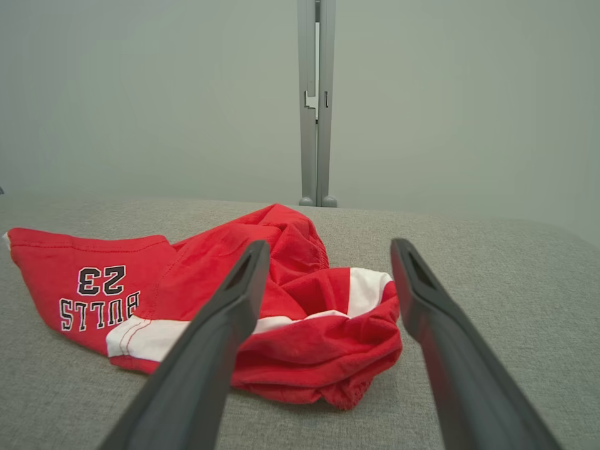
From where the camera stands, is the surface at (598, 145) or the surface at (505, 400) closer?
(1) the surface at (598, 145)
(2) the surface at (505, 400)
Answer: (2)
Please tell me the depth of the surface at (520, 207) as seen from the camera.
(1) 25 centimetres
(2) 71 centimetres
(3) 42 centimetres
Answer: (2)
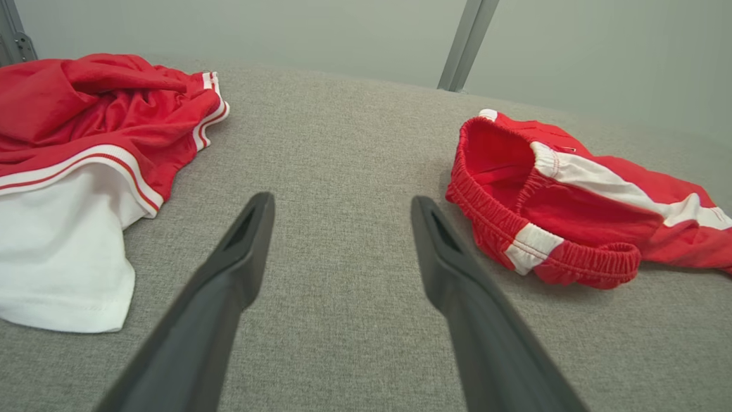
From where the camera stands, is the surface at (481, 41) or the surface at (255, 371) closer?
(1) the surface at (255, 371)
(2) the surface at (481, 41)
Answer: (1)
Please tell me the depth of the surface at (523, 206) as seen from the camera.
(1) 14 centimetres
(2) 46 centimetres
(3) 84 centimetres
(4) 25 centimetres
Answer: (4)
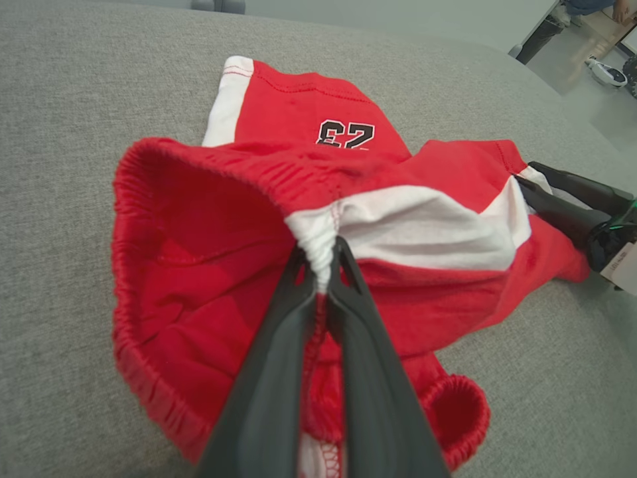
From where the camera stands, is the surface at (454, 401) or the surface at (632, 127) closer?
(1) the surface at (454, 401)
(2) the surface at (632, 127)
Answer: (1)
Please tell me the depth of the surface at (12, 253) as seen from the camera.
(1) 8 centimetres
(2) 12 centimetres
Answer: (2)
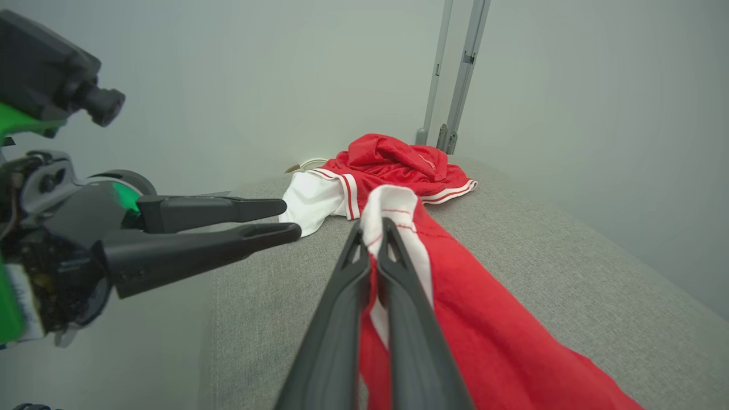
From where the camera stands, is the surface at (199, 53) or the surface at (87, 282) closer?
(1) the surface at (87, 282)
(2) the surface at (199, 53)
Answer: (1)
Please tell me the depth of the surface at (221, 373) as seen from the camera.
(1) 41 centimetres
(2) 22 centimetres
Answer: (2)
